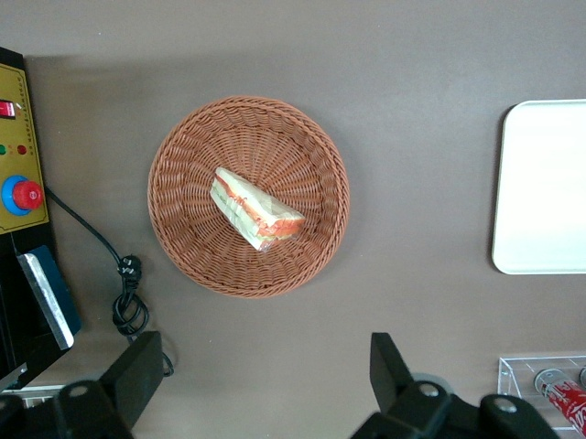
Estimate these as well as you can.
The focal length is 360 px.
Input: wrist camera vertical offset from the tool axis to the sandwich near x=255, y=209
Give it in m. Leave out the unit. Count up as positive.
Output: 0.021
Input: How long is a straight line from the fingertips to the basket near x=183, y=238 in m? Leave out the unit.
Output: 0.420
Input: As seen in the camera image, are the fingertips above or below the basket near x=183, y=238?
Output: below
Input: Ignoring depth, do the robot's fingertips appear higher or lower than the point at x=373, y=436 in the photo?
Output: higher
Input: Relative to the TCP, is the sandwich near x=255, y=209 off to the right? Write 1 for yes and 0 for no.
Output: 0
